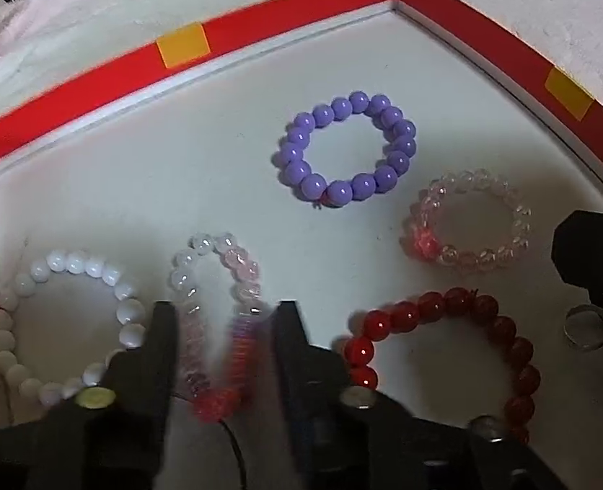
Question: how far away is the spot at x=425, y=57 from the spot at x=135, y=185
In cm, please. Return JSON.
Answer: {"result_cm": 15.8}

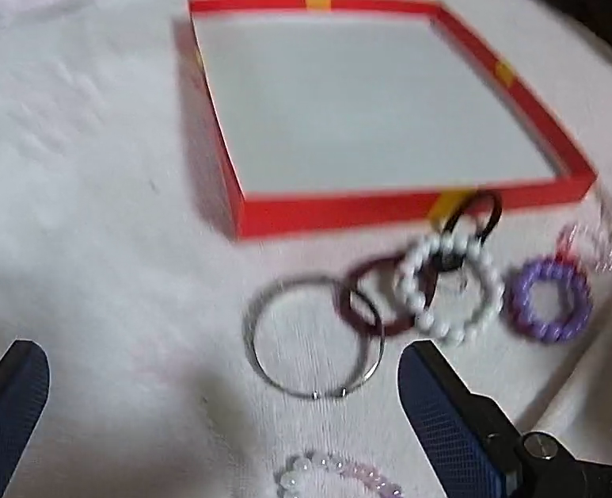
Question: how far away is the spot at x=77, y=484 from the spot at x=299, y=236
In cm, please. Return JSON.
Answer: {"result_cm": 16.6}

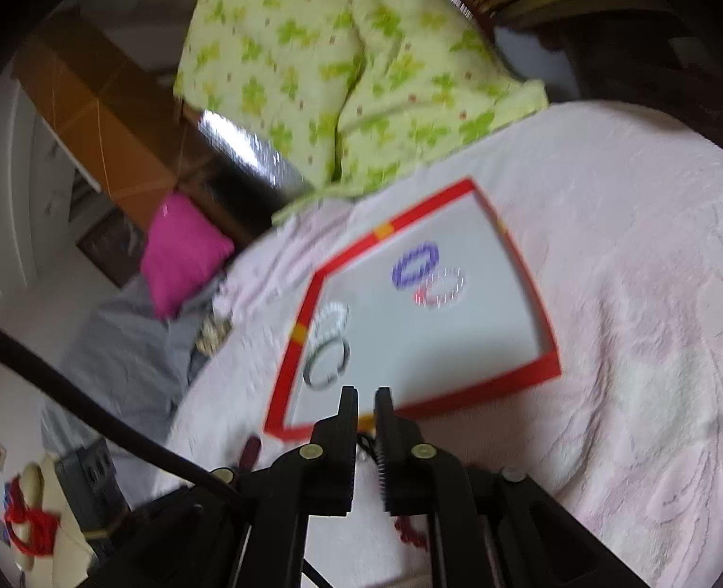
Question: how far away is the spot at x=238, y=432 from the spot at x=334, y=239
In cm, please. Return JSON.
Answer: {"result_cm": 41.6}

